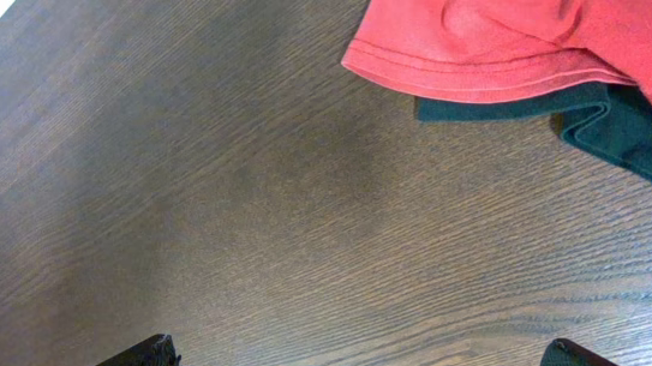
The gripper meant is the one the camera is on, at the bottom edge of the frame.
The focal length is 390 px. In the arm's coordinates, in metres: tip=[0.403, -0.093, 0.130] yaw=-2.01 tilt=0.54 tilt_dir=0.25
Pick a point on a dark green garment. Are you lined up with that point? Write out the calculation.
Dark green garment: pixel (615, 126)
Spot straight below the gripper: (446, 271)
Error right in the picture: about 0.082 m
Error up in the picture: about 0.077 m
Picture right, in the arm's axes = (cos(yaw), sin(yaw)) = (cos(-2.01), sin(-2.01)) = (-0.425, -0.905)
Picture up, in the arm's axes = (-sin(yaw), cos(yaw)) = (0.905, -0.425)
Move = error right * picture right + error up * picture up = 0.082 * (-0.425, -0.905) + 0.077 * (0.905, -0.425) = (0.035, -0.107) m
Target = tip + move = (0.403, -0.093) + (0.035, -0.107) = (0.438, -0.200) m
Length of the move = sqrt(0.035^2 + (-0.107)^2) = 0.113 m
Lined up (within 0.02 m)? 0.113 >= 0.02, so no
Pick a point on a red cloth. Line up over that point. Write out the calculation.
Red cloth: pixel (449, 49)
Spot straight below the gripper: (446, 271)
Error right in the picture: about 0.003 m
Error up in the picture: about 0.124 m
Picture right, in the arm's axes = (cos(yaw), sin(yaw)) = (cos(-2.01), sin(-2.01)) = (-0.425, -0.905)
Picture up, in the arm's axes = (-sin(yaw), cos(yaw)) = (0.905, -0.425)
Move = error right * picture right + error up * picture up = 0.003 * (-0.425, -0.905) + 0.124 * (0.905, -0.425) = (0.111, -0.055) m
Target = tip + move = (0.403, -0.093) + (0.111, -0.055) = (0.514, -0.148) m
Length of the move = sqrt(0.111^2 + (-0.055)^2) = 0.124 m
Lined up before moving (within 0.02 m)? 0.124 >= 0.02, so no
